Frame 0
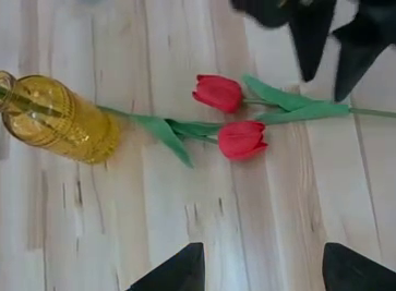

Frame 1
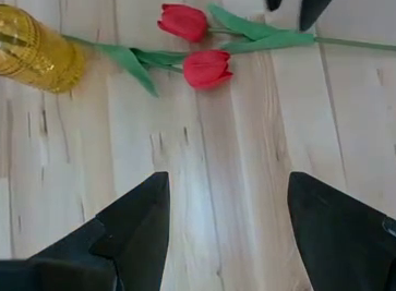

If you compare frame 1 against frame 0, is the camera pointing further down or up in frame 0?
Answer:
Up.
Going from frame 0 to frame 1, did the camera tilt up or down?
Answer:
Down.
